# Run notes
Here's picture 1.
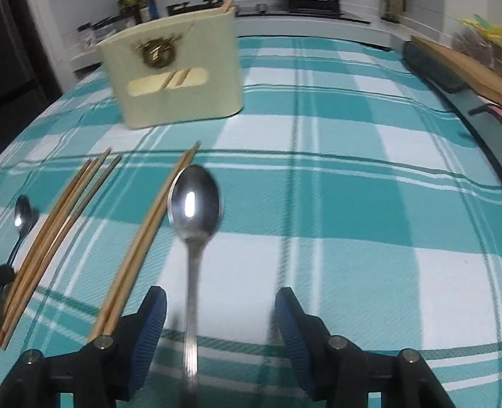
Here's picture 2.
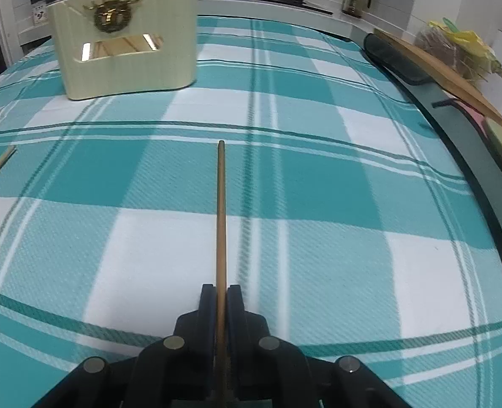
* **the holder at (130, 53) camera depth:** 210 millimeters
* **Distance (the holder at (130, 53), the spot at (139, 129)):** 92 millimeters
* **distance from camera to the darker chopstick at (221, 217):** 155 millimeters
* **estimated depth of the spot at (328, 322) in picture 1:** 136 millimeters
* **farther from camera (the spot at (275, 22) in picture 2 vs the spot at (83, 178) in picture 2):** The spot at (275, 22) in picture 2
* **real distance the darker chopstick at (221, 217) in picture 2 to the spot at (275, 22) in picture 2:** 631 millimeters
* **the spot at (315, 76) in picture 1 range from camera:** 382 millimeters
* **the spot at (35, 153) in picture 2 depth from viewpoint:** 173 millimeters
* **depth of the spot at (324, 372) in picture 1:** 66 millimeters
